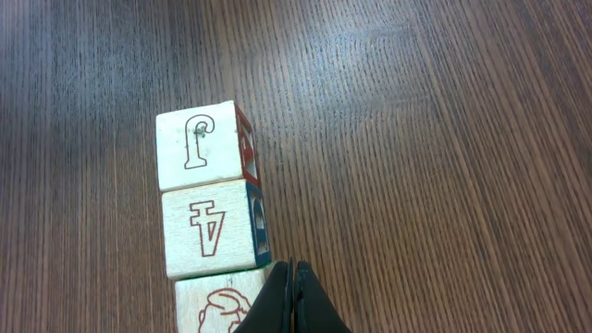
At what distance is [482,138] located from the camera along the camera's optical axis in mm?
127

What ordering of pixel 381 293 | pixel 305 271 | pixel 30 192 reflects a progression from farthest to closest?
pixel 30 192, pixel 381 293, pixel 305 271

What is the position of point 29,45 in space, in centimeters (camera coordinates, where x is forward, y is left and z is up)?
(15.9, 14.2, 6.4)

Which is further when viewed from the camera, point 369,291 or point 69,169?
point 69,169

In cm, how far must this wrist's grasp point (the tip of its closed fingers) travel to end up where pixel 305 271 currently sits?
1.3

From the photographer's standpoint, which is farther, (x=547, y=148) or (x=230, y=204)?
(x=547, y=148)

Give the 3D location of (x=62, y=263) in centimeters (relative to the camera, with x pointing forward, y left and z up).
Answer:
(13.2, 10.3, -4.3)

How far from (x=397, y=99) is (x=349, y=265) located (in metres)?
0.075

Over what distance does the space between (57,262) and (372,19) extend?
0.183 m

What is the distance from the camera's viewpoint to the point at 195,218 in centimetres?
10.0

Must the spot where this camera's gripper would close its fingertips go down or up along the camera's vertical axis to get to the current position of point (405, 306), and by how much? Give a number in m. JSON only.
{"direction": "down", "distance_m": 0.020}

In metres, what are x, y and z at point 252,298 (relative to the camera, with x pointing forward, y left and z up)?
(0.093, 0.013, -0.041)

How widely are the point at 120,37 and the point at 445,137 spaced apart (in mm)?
167

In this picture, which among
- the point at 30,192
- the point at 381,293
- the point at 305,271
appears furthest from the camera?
the point at 30,192

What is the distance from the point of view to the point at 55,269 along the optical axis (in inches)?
5.19

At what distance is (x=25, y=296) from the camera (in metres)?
0.130

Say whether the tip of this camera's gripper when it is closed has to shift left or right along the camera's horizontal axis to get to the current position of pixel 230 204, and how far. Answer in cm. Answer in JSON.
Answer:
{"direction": "left", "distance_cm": 2.1}

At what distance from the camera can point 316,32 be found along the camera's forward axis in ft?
0.475

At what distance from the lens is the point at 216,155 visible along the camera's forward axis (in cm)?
10.5

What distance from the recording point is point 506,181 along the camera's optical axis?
122mm

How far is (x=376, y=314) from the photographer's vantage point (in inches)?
4.56

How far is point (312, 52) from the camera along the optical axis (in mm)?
143

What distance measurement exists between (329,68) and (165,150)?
81mm

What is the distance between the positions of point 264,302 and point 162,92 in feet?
0.388

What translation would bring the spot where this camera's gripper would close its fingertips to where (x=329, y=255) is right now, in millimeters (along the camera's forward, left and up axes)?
(27, -15, -2)

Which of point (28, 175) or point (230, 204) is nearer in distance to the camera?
point (230, 204)
